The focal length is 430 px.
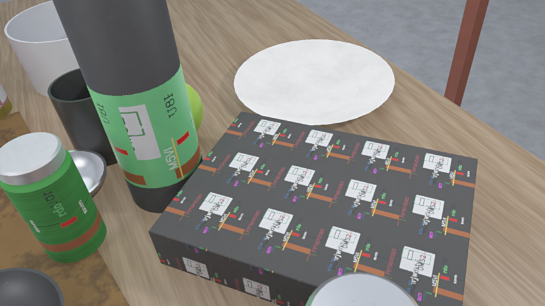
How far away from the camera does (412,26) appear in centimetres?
222.9

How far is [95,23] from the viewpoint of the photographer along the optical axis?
33.2 cm

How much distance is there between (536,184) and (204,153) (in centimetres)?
38.4

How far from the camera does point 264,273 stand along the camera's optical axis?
0.360 metres

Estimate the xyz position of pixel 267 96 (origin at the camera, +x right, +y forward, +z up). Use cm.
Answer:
(-0.7, 62.7, 8.2)

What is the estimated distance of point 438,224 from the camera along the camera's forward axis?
0.379 metres

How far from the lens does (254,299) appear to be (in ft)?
1.288

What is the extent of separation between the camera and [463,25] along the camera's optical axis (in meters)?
1.336

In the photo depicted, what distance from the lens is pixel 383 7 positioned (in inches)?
95.33

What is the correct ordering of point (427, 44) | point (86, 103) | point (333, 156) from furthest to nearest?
point (427, 44) > point (86, 103) > point (333, 156)

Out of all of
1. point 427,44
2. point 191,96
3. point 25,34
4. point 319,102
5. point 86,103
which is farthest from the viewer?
point 427,44

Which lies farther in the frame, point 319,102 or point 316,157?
point 319,102

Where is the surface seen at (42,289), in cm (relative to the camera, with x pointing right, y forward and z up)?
(-20.9, 39.4, -12.5)

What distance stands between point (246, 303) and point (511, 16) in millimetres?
2390

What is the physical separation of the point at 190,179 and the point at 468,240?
264 mm

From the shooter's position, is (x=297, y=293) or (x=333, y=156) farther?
(x=333, y=156)

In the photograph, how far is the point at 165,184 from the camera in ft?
1.478

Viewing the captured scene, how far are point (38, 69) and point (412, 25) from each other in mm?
1998

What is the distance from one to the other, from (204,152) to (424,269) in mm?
307

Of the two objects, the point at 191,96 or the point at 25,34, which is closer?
the point at 191,96

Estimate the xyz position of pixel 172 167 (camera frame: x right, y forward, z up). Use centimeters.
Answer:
(-10.2, 44.0, -1.5)

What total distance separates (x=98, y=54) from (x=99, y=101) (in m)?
0.052

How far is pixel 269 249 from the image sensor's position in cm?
37.0
